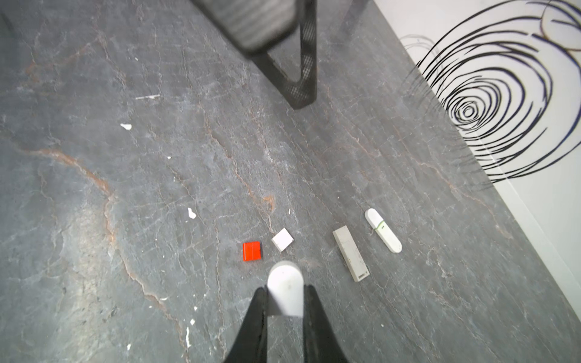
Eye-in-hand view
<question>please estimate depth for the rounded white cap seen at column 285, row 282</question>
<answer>9 cm</answer>
